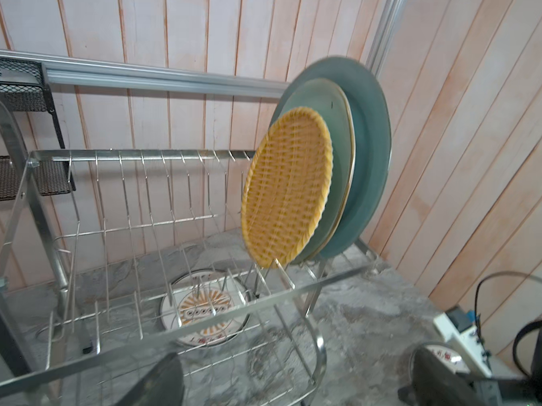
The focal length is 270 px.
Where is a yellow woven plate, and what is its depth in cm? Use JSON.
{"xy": [290, 171], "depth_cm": 31.6}
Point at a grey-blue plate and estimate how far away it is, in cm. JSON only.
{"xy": [343, 71], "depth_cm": 28.8}
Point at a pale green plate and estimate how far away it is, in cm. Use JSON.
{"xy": [319, 95], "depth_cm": 29.3}
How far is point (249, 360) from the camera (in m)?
0.50
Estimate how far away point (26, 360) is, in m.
0.21
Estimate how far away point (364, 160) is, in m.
0.26
